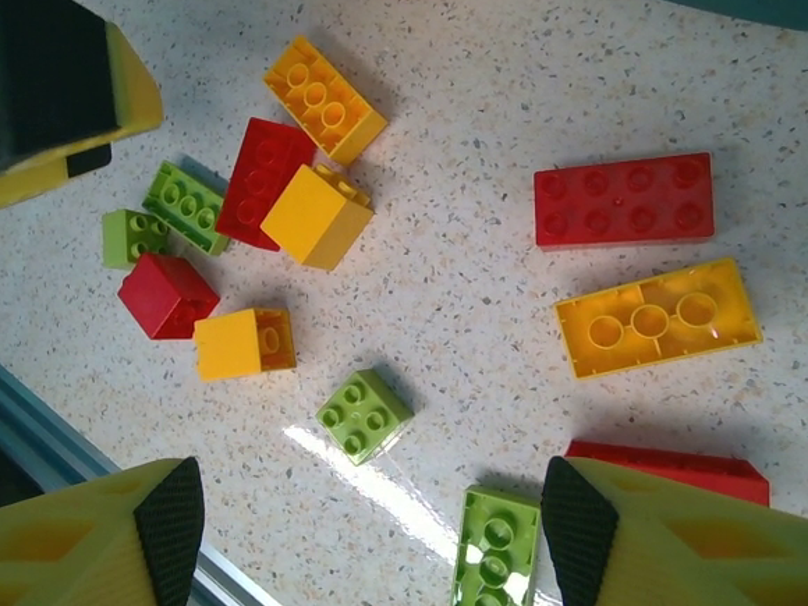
[request] Would pulling the small green brick at pixel (365, 415) toward the long green brick at pixel (495, 549) mean dragging it to the left in the image?
[1] no
[2] yes
[reply] 1
[request] Of the small green brick at pixel (365, 415) or the long green brick at pixel (495, 549), which one would someone be wrong to call the one on the left in this photo?
[1] the small green brick
[2] the long green brick
[reply] 2
